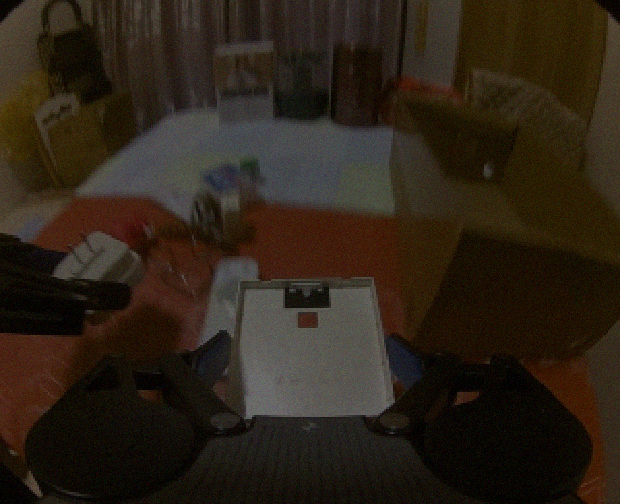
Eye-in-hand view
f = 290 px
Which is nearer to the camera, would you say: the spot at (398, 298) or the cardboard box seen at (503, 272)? The cardboard box seen at (503, 272)
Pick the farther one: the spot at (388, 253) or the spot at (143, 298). The spot at (388, 253)
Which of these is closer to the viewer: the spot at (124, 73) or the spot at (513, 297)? The spot at (513, 297)
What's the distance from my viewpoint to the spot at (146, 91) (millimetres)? Roughly 1352mm
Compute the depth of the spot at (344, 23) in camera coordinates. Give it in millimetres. Roughly 1019mm
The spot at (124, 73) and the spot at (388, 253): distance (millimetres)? Roughly 2006mm
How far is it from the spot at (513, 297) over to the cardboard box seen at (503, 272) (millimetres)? Roughly 28mm
